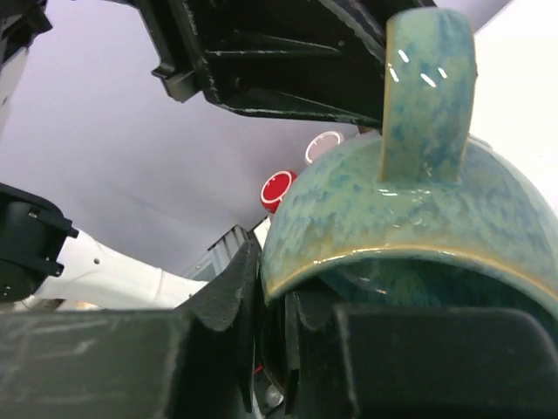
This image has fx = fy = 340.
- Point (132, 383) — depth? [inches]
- Around 1.2 inches.
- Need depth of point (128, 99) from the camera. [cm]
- It's roughly 54.9 centimeters from the lens.
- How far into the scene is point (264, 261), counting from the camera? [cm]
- Looks like 10.8 centimeters.
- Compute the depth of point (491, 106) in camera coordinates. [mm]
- Depth: 539 millimeters.
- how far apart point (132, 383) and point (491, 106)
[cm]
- The distance is about 64.5 centimeters.
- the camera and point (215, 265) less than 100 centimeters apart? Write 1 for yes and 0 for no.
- 1
